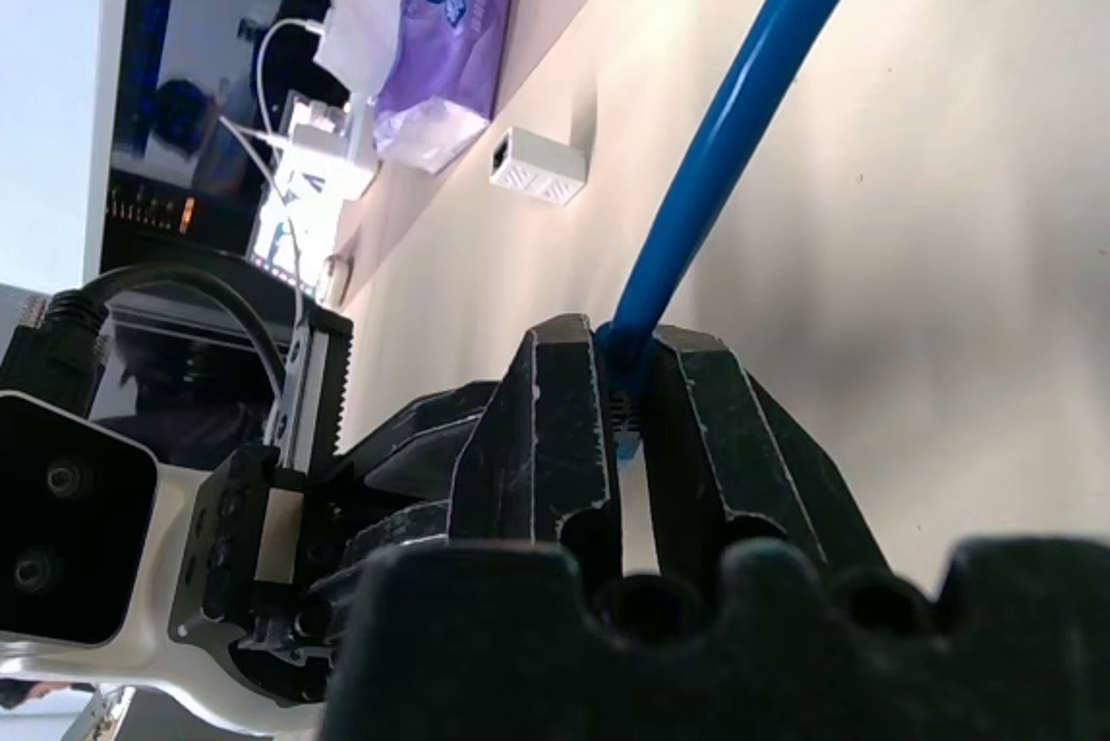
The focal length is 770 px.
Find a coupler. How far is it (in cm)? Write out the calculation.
Pixel: (536, 165)
Edges: (529, 195), (548, 138)
Size in the image = √((548 - 529)² + (195 - 138)²) = 60 px
Real size ≈ 2.4 cm
Distance from the camera = focal length · real size / size in the image = 770 · 2.4 / 60 = 30.8 cm
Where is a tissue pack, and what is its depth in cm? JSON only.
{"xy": [430, 2], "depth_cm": 45.2}
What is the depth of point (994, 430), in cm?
13.4
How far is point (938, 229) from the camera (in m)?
0.153
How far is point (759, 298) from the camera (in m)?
0.196
